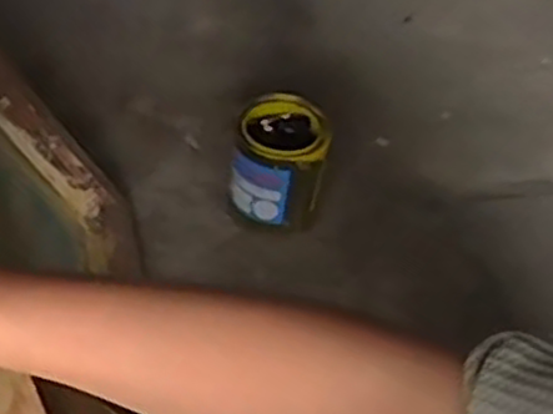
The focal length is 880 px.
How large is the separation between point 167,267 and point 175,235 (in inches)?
1.49

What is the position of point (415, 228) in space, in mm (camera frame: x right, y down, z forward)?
(165, 26, 1045)

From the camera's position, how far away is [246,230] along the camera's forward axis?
101.4 cm

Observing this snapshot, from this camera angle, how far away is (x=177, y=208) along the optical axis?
1.013m

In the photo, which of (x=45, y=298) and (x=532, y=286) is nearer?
(x=45, y=298)

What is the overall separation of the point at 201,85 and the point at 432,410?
1070 millimetres

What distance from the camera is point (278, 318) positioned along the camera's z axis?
0.341 metres

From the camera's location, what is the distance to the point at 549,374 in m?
0.303

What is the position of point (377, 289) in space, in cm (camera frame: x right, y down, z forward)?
(11.7, 9.6, 102.5)

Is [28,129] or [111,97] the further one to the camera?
[111,97]

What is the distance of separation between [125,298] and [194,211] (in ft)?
2.191

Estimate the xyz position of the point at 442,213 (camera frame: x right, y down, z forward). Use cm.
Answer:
(20.2, 0.8, 107.1)

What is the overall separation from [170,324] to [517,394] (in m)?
0.131

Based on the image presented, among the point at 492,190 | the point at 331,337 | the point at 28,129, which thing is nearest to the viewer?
the point at 331,337

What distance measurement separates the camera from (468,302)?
103.7 centimetres

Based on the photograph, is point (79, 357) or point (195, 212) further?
point (195, 212)

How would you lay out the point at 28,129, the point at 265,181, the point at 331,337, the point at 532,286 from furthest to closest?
1. the point at 532,286
2. the point at 265,181
3. the point at 28,129
4. the point at 331,337

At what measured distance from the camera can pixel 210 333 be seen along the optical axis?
1.121ft

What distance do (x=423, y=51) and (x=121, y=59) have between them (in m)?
0.479

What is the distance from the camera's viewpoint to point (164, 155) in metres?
1.068

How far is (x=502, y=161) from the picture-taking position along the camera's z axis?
1.249m

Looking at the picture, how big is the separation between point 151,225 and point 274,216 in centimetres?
14.2

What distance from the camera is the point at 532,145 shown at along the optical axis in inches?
50.03
